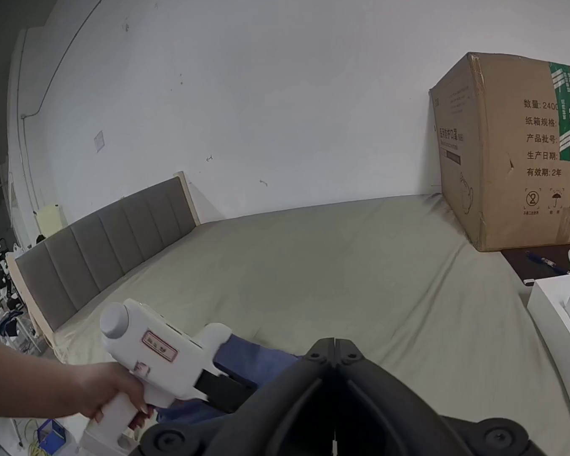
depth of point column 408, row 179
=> Estimated at 1.023 m.
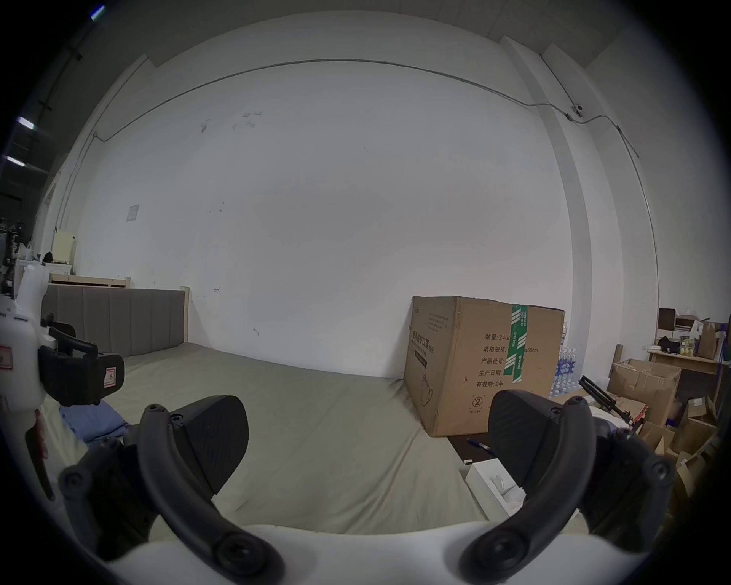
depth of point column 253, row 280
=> Estimated at 1.228 m.
